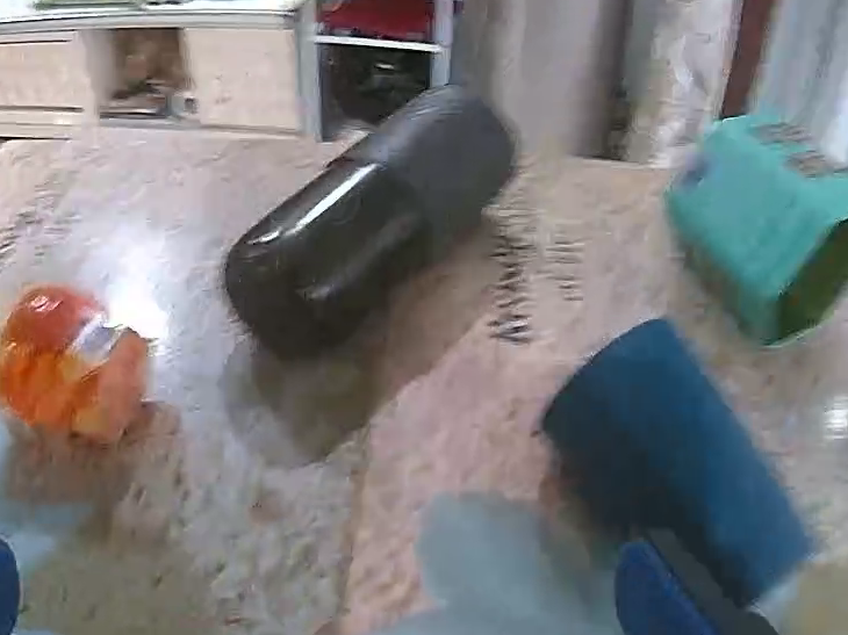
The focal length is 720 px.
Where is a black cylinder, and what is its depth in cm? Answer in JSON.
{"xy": [323, 259], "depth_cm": 32.2}
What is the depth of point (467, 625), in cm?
25.8
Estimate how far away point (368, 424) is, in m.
0.327
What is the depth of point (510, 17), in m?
1.421
